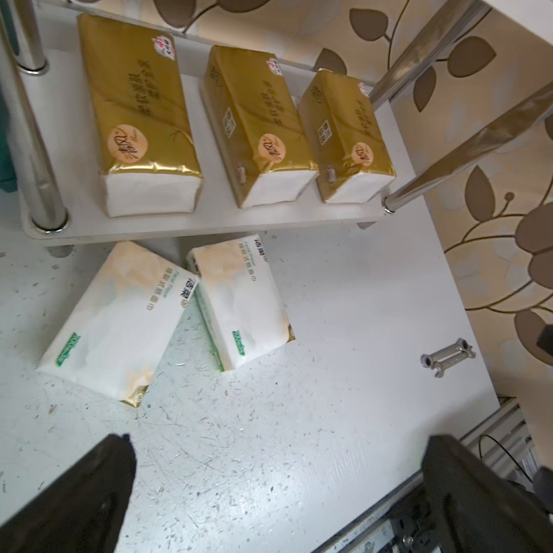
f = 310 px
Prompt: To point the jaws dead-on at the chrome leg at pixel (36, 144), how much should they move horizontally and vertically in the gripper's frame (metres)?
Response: 0.144 metres left and 0.071 metres up

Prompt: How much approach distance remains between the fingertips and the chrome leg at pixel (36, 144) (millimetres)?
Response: 133 millimetres

